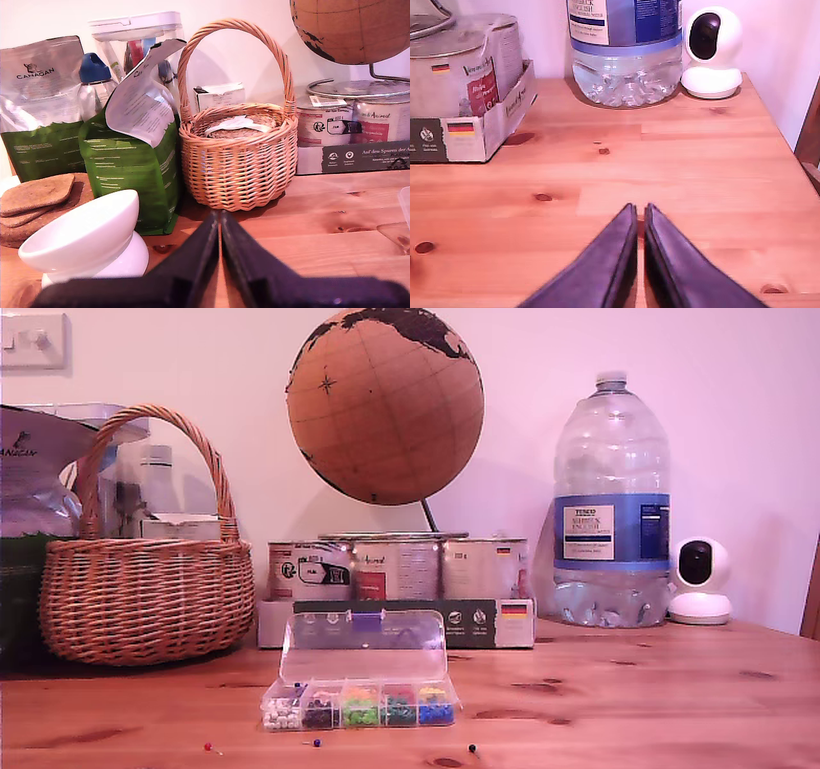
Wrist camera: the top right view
Operator: Say the depth of pixel (x=731, y=217).
Robot: The camera is 15.3 inches from pixel (x=731, y=217).
Operator: What's the depth to pixel (x=659, y=187)?
Robot: It's 17.0 inches away.
Operator: Which is closer: pixel (x=497, y=307), pixel (x=808, y=95)?
Robot: Pixel (x=497, y=307) sits closer.
Operator: How far is pixel (x=659, y=187) to pixel (x=433, y=50)?
Robot: About 10.5 inches apart.
Operator: Need the closer of pixel (x=602, y=243) and pixel (x=721, y=135) to the camera.
Robot: Pixel (x=602, y=243), it seems.
Operator: Distance of pixel (x=497, y=307) relative to pixel (x=731, y=217)?
Robot: I get 7.5 inches.
Operator: how far between pixel (x=721, y=135) and pixel (x=602, y=243)
Robot: Best guess: 17.0 inches.
Operator: How far from the camera would you say pixel (x=433, y=50) is?
Robot: About 19.0 inches from the camera.
